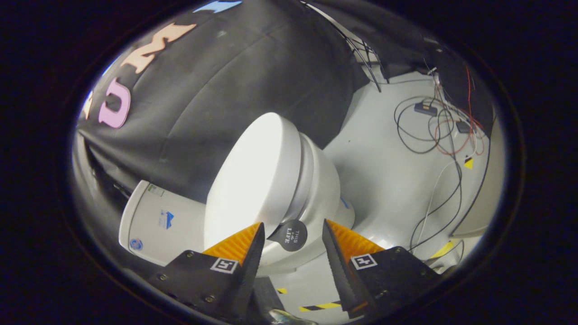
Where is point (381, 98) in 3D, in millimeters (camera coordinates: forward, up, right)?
(491, 347, 384)

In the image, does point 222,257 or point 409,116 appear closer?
point 222,257

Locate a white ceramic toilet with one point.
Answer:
[315,180]

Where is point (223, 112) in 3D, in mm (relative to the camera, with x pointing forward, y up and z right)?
(348, 175, -191)

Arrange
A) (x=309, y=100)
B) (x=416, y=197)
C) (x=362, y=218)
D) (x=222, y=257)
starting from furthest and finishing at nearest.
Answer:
(x=309, y=100) > (x=362, y=218) > (x=416, y=197) > (x=222, y=257)

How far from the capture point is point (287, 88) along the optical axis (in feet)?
1.237

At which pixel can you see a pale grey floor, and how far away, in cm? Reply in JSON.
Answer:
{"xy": [388, 149], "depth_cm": 37.2}

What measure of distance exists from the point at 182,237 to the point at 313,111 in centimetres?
70.0

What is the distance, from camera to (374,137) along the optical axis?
0.430m

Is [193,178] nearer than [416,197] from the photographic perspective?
No

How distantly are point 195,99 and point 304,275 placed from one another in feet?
2.080

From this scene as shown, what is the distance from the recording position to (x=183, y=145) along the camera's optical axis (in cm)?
35.3

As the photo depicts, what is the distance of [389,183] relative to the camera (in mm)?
323

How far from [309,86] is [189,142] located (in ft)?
1.375

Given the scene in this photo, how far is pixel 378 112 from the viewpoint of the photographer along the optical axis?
46.8 centimetres

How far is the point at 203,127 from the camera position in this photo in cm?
35.0

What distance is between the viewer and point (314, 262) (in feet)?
1.078

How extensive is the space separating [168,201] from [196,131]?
38.9 cm

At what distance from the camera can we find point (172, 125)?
0.303m
